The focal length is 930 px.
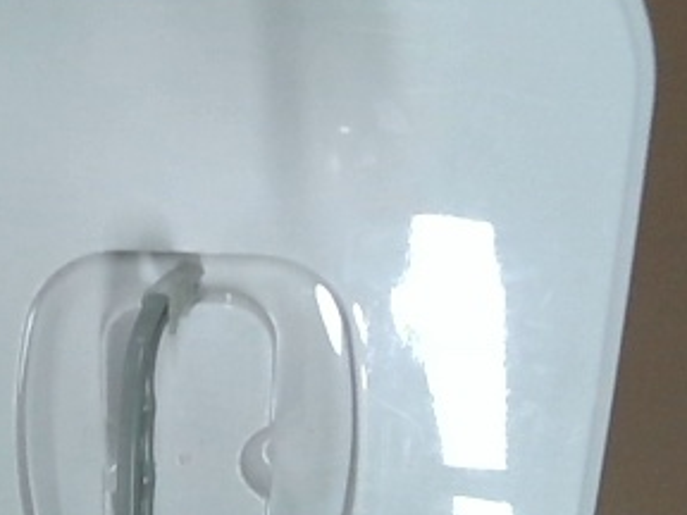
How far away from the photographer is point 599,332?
262mm

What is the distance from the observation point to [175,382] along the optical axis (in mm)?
255

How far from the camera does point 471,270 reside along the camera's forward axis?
25.4 centimetres

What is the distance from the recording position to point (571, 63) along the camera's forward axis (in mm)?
241

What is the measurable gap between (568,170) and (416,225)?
0.135 feet

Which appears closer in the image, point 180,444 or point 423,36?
point 423,36

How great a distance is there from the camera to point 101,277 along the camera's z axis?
0.804ft

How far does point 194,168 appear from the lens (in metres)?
0.239

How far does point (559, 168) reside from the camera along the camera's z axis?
248mm

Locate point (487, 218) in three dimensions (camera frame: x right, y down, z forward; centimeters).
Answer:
(3.7, -1.0, 25.0)

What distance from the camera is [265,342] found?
25.4 cm

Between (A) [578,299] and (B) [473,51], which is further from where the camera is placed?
(A) [578,299]

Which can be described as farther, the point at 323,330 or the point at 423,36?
the point at 323,330

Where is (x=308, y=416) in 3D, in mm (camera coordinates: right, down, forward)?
(-10, 45, 262)

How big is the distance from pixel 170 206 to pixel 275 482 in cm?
8.7

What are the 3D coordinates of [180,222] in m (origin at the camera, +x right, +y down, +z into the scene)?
(-0.044, -0.009, 0.243)

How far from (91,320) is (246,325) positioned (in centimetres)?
4.3

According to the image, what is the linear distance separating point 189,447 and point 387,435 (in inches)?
2.21

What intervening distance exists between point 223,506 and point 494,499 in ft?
0.256

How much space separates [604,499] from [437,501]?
207 mm

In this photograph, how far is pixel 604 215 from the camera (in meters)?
0.253
